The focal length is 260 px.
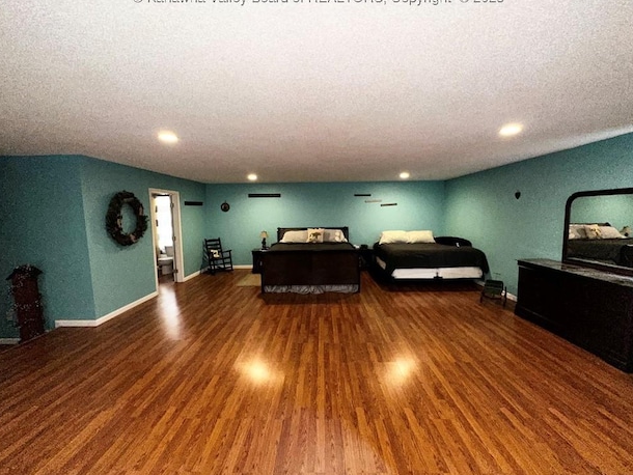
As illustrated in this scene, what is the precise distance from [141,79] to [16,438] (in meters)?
2.44

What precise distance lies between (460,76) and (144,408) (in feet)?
10.2

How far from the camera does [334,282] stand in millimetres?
4694

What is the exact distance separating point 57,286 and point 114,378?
2106 mm

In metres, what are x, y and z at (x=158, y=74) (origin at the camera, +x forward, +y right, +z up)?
(1.42, -0.87, 0.90)

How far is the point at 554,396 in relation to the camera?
78.2 inches

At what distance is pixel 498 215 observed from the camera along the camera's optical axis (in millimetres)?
4575

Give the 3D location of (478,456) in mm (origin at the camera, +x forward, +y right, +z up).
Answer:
(1509, 952, -1283)

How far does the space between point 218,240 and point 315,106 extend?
5583 millimetres

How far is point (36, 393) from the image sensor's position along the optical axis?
7.04ft

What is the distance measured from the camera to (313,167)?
440cm

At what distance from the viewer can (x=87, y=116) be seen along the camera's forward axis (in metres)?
2.03

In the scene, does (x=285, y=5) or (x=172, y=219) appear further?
(x=172, y=219)

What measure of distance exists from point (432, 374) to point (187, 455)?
1951 mm

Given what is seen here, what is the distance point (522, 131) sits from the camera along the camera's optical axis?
250 centimetres

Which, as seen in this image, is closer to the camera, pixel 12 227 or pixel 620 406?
pixel 620 406

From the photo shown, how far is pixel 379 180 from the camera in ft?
21.4

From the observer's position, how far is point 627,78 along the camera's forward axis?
152 cm

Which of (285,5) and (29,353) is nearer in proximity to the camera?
(285,5)

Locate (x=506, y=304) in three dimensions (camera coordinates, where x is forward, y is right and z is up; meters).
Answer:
(4.01, 2.98, -1.04)

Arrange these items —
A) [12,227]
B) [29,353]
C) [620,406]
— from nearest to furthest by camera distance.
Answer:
[620,406]
[29,353]
[12,227]

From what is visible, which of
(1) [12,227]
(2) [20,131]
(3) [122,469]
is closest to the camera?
(3) [122,469]

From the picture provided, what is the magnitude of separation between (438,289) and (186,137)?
4.69m
